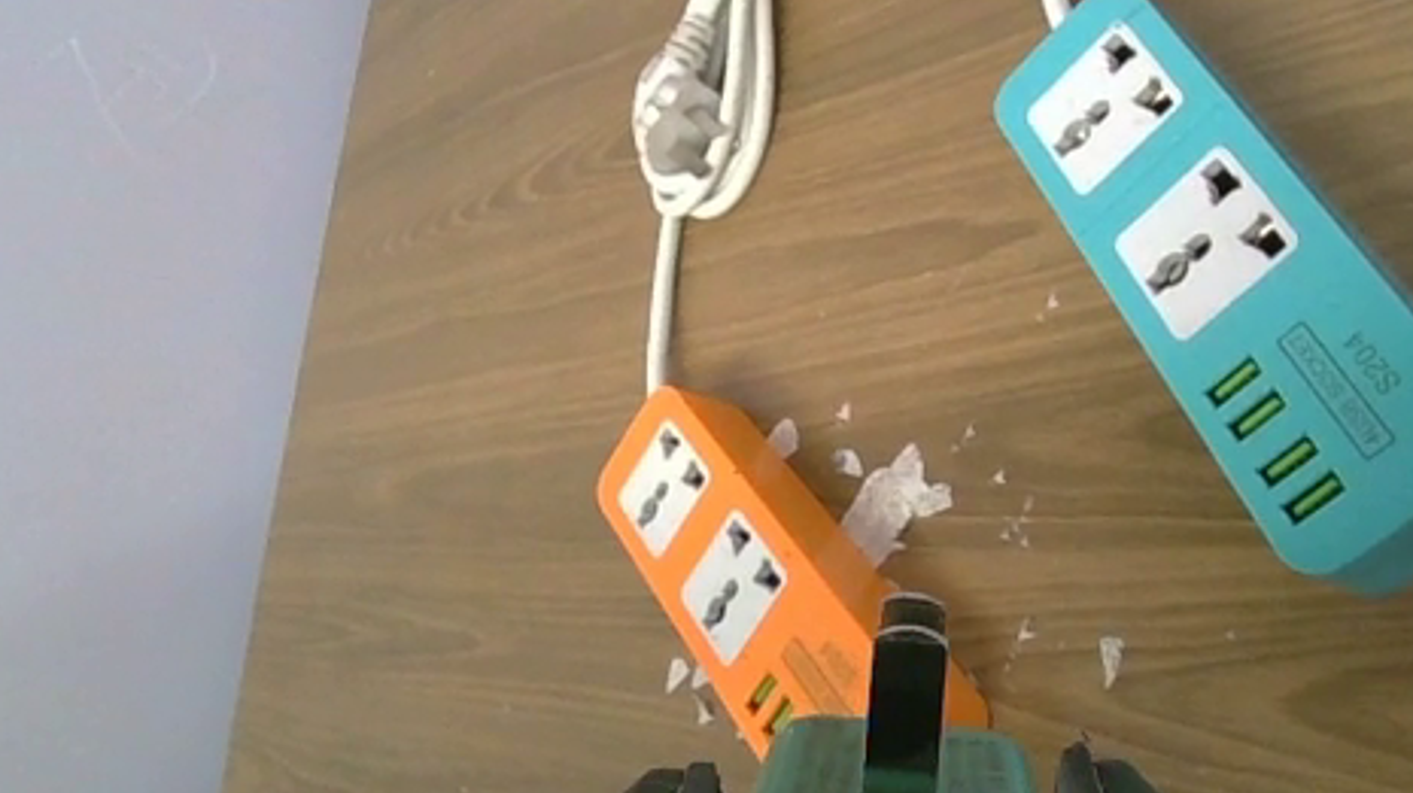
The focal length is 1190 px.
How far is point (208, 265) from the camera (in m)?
0.697
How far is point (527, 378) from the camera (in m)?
0.509
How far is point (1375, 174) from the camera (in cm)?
27.3
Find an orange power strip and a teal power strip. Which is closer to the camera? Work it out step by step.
Orange power strip: pixel (773, 597), depth ≈ 33.1 cm
Teal power strip: pixel (1368, 448), depth ≈ 22.9 cm
Depths: 22.9 < 33.1
Answer: teal power strip
